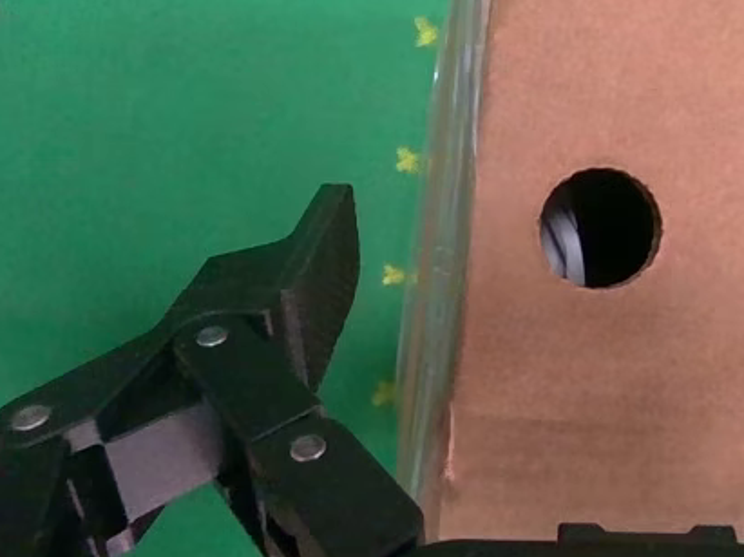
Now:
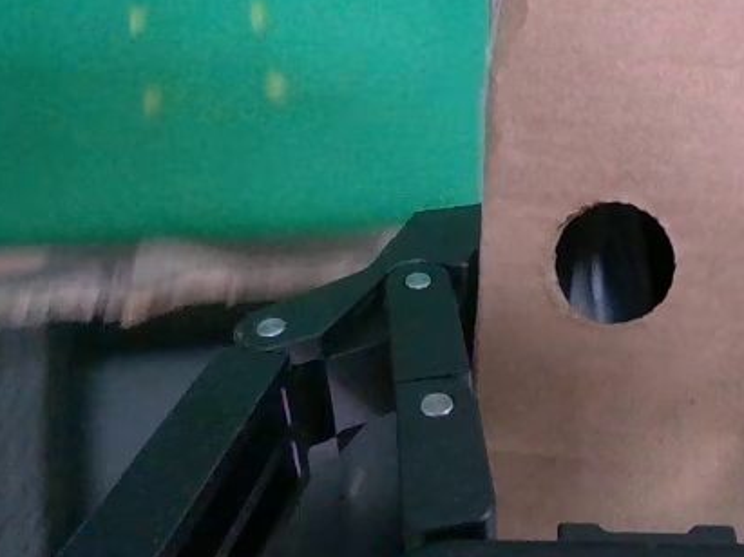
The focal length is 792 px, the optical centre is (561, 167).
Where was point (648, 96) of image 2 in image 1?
moved
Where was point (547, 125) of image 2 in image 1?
moved
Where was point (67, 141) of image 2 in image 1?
hidden
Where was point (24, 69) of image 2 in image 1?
hidden
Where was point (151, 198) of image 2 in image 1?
hidden
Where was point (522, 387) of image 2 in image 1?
moved
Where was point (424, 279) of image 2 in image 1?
on the gripper
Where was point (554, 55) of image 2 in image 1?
moved
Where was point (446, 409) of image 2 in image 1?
on the gripper
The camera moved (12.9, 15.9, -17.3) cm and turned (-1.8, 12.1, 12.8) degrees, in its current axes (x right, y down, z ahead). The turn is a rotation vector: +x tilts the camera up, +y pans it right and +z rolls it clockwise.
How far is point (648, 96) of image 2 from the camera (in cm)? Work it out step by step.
Match in image 1: it moved, so can't triangulate
Depth by eye ≈ 11.7 cm
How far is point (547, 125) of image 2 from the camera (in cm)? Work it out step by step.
Match in image 1: it moved, so can't triangulate
Depth by eye ≈ 11.8 cm
